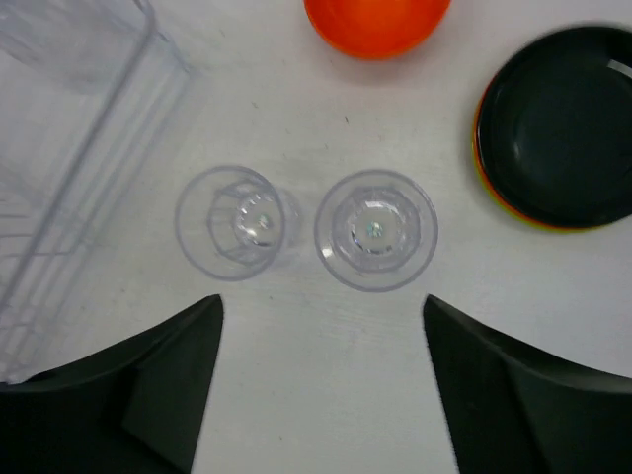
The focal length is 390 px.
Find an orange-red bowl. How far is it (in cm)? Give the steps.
Location: (365, 29)
Edge pixels: (316, 29), (433, 29)
Apparent span = 433 - 316 = 117 px
Physical span ~ 8.7 cm
Depth = focal length * physical span / apparent span = 390 * 8.7 / 117 = 29.0 cm
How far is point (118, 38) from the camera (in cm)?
37.3
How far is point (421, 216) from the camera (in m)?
0.34
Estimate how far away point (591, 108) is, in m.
0.30
